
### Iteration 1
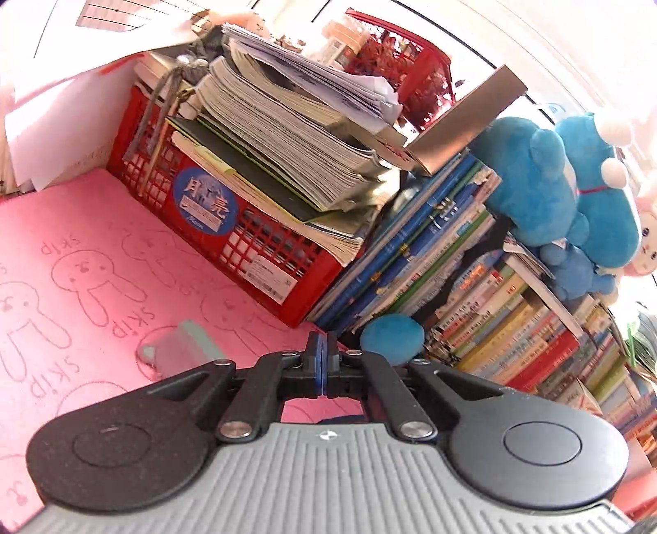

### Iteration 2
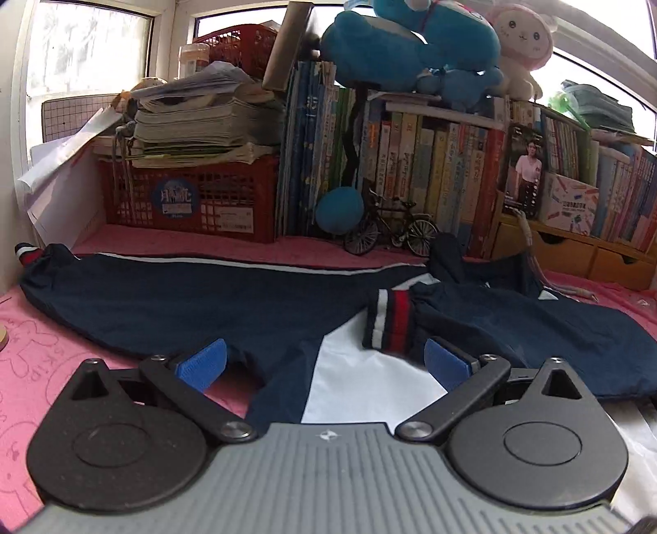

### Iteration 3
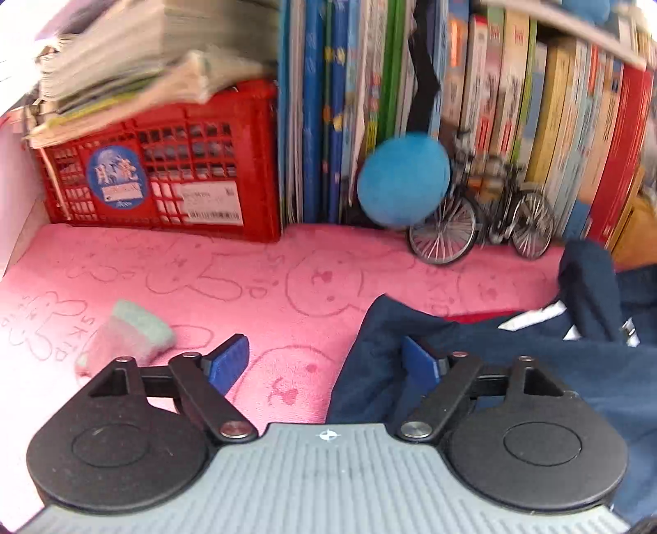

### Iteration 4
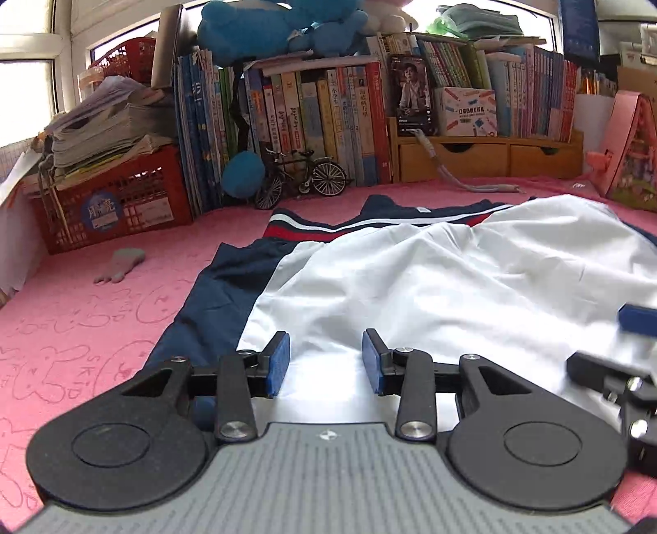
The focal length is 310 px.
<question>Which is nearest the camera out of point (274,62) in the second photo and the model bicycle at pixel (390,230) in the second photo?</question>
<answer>Point (274,62) in the second photo</answer>
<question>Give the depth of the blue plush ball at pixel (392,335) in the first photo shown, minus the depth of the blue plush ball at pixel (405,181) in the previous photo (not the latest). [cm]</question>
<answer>13.9 cm</answer>
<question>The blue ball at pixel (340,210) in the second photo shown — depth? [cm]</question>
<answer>43.2 cm</answer>
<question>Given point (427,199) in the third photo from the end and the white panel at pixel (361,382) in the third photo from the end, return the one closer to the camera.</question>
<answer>The white panel at pixel (361,382) in the third photo from the end</answer>
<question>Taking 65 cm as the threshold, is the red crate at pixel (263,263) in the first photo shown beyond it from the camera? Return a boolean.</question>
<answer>False</answer>
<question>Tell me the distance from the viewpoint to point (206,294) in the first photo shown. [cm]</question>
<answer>31.4 cm</answer>
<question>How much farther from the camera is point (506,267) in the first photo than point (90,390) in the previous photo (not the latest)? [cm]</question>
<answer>28.1 cm</answer>
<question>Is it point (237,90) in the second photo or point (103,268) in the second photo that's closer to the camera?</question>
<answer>Point (103,268) in the second photo</answer>
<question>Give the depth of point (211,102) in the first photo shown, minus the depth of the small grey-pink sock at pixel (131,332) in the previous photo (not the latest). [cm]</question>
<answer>8.9 cm</answer>
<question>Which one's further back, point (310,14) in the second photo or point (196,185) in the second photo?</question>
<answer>Point (196,185) in the second photo</answer>
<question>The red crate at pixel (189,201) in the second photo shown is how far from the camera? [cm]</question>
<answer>46.6 cm</answer>
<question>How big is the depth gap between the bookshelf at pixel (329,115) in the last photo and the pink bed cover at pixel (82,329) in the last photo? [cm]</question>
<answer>26.1 cm</answer>
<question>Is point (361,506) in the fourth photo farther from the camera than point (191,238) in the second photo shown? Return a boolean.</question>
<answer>False</answer>
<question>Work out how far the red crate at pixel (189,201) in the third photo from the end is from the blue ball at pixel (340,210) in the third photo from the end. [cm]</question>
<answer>25.1 cm</answer>
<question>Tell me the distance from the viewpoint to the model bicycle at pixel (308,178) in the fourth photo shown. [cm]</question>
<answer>49.4 cm</answer>
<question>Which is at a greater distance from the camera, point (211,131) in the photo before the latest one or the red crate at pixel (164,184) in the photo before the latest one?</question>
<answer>The red crate at pixel (164,184) in the photo before the latest one</answer>
